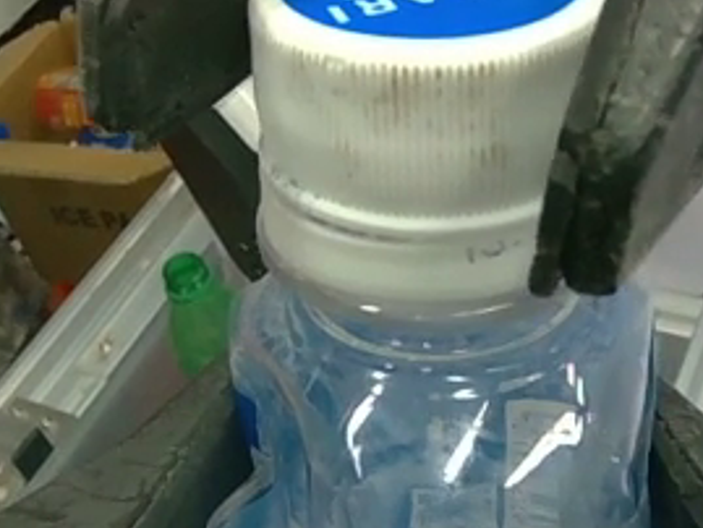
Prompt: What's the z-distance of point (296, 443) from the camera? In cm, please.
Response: 9.8

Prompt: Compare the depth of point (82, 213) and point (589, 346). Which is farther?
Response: point (82, 213)

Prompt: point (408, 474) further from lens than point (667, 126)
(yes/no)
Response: Yes

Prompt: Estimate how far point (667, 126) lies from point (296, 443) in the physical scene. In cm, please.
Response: 4.5

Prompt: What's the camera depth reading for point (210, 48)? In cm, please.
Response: 10.4

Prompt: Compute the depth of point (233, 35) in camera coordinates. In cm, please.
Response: 10.7

